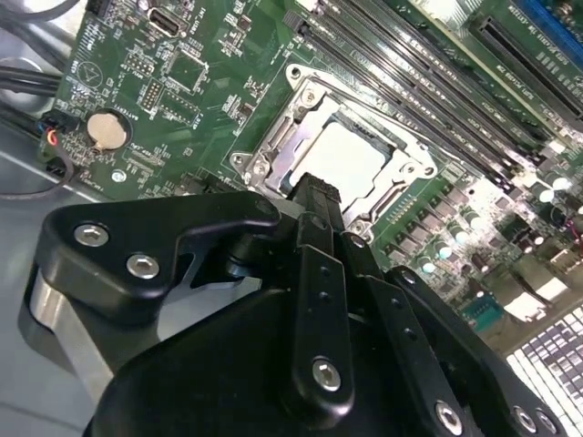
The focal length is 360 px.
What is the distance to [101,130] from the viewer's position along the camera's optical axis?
19.0 centimetres

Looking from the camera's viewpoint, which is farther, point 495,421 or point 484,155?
point 484,155

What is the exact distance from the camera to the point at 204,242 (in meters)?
0.097

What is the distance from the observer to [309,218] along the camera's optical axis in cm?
12.5

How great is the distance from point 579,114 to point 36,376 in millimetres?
272

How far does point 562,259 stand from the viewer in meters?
0.225

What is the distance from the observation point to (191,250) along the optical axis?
94mm

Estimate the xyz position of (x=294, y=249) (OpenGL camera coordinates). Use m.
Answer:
(0.001, -0.010, -0.106)

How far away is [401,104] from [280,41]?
70 mm

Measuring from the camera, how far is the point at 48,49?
18.9 centimetres

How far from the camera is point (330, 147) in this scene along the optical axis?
194 mm

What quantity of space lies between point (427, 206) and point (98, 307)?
19.6 centimetres

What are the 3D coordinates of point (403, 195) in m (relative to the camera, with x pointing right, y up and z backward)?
(0.068, 0.012, -0.218)

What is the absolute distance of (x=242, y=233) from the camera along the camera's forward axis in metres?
0.107

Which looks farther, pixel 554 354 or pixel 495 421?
pixel 554 354

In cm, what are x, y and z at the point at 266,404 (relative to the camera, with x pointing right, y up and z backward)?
(-0.4, -3.2, -6.2)

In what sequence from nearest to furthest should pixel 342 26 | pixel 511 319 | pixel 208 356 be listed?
1. pixel 208 356
2. pixel 342 26
3. pixel 511 319

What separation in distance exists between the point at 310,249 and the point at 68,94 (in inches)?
6.51

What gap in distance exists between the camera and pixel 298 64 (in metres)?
0.181

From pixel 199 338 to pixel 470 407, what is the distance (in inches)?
2.73

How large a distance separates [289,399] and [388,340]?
0.030 metres

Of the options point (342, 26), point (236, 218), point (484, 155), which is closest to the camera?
point (236, 218)

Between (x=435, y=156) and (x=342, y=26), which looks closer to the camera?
(x=342, y=26)
